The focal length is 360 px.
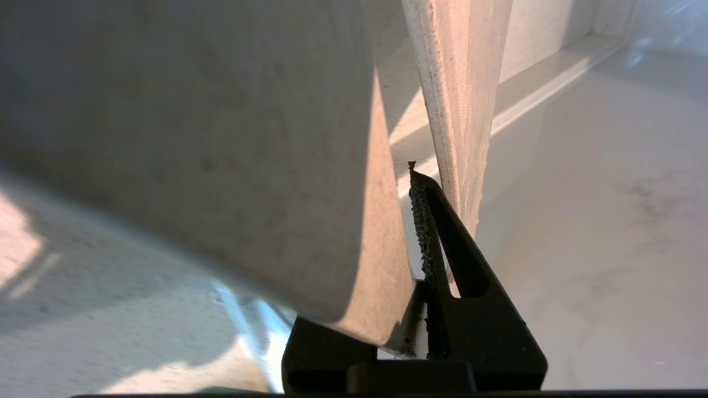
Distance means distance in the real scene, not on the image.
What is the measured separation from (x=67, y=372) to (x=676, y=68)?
0.48 m

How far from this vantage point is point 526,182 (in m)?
0.21

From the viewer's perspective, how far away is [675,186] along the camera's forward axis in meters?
0.19

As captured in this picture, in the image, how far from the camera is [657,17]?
0.33 meters

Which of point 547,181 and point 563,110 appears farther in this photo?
point 563,110

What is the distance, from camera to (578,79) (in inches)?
10.89

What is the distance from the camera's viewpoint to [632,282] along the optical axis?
160mm

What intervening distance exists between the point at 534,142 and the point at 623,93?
3.60 inches

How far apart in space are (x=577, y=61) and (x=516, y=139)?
0.404ft

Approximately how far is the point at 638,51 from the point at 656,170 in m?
0.16

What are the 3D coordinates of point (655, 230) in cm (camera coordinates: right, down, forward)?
(15.0, 1.6, 17.5)

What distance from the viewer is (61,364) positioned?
0.740 ft

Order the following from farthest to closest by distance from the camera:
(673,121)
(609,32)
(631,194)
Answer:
(609,32), (673,121), (631,194)

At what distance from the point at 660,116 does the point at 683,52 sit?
0.336 ft

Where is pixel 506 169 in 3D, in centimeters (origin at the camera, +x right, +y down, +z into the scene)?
(9.4, -1.8, 21.9)

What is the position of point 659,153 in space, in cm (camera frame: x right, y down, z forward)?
(18.3, -2.7, 21.1)

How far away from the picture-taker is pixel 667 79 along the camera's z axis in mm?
263

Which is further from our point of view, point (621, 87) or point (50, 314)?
point (621, 87)

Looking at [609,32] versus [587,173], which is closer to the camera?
[587,173]

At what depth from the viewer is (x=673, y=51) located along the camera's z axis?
28.9 centimetres

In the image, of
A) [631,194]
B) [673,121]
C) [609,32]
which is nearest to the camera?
[631,194]

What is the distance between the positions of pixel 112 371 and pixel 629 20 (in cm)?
53.0

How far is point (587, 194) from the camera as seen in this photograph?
19.6 cm
